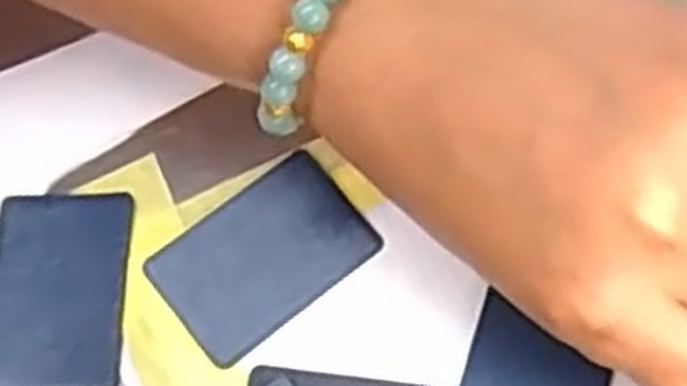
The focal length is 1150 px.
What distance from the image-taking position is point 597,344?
21.6 centimetres

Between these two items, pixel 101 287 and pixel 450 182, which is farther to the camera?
pixel 101 287

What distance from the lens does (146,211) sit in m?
0.306

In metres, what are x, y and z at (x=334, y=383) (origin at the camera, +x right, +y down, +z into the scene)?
(-0.002, 0.046, 0.281)

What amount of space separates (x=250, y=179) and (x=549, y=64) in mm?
109

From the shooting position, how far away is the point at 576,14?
0.719 ft

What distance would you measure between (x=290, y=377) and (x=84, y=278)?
6.0 cm

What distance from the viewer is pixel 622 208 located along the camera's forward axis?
0.204 meters

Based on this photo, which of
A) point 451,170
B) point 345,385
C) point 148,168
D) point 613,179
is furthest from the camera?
point 148,168

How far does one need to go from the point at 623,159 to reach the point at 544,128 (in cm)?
1.7

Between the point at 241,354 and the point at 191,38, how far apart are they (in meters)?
0.083

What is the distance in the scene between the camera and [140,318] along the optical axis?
11.58 inches

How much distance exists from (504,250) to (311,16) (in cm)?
6.1

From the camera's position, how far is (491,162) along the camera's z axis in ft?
0.729

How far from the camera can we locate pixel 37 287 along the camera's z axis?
30.2 centimetres

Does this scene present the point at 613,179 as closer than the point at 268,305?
Yes

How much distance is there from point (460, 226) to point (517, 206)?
1.9cm

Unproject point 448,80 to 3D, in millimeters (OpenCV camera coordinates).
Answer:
(21, -22, 228)

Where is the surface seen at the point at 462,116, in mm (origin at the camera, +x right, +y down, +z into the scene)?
(23, -15, 225)

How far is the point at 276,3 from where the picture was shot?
0.787 feet

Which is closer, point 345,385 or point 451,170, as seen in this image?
point 451,170

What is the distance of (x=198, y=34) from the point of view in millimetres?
249

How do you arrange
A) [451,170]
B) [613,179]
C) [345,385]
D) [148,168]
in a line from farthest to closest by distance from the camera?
[148,168], [345,385], [451,170], [613,179]
